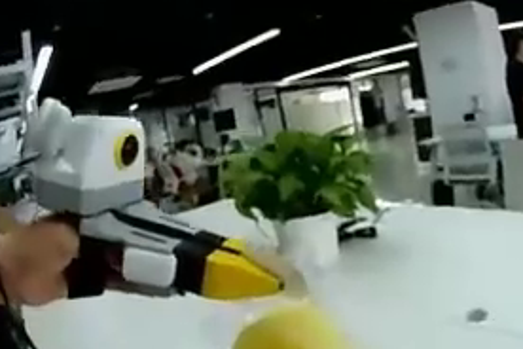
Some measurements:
Question: What's the camera depth reading for the white pot @ [307, 238]?
Answer: 34.9 inches

Question: What would you say the width of the plant @ [300, 175] is?
Answer: 7.3 inches

Question: Judging by the image, how wide do you think the white pot @ [307, 238] is?
Answer: 5.4 inches

Question: Using depth, how far is the white pot @ [307, 238] from the plant @ [300, 175]?
Answer: 5.5 inches

